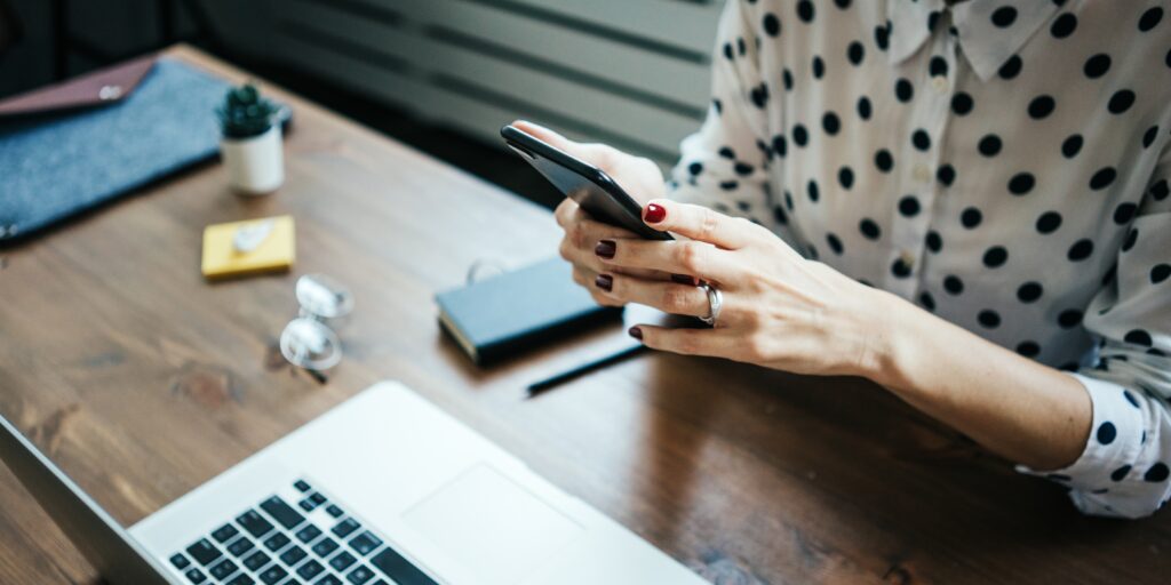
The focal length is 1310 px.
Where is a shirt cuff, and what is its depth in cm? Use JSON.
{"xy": [1102, 446], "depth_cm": 83.7}
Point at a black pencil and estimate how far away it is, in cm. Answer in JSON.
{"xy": [583, 370], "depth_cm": 95.3}
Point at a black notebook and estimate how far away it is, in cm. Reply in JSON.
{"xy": [518, 311], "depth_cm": 97.7}
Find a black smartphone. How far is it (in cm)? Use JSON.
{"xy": [582, 184], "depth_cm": 81.7}
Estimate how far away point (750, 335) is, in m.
0.824
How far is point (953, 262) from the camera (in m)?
0.997
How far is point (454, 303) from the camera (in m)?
0.976
